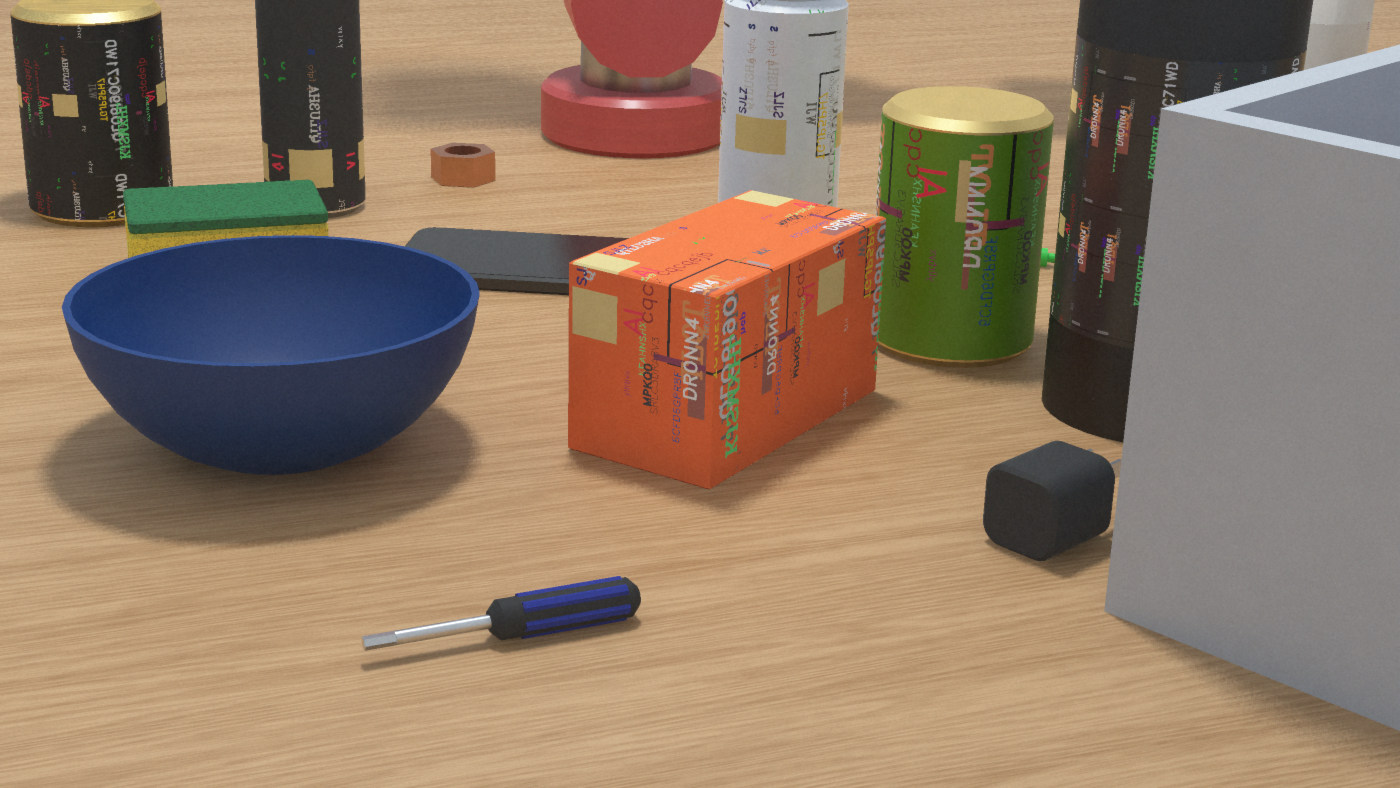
Depth reading at the charger at (1049, 499)? A rough figure will do.
Answer:
693 mm
Need the closer of the box at (723, 334) and the screwdriver at (533, 613) to the camera.
Answer:
The screwdriver
How far away from the viewer does the can at (90, 106) sit? A rough figure will do.
Answer:
1016 mm
Estimate the real-world distance between the screwdriver at (533, 613) and the can at (90, 106). A rough figure will do.
Answer:
504 mm
Pick the nearer of the spot at (1309, 671) and the spot at (725, 277).
Answer:
The spot at (1309, 671)
Is the spot at (1230, 6) farther from the camera than the spot at (1214, 553), or is it the other way around?
Answer:
The spot at (1230, 6)
Has the spot at (375, 122) got more than 2300 mm of space between it and the camera? True or false?
Answer:
False
Between the spot at (888, 388) and the spot at (1325, 126), which is further from where the shot was taken?
Answer:
The spot at (888, 388)
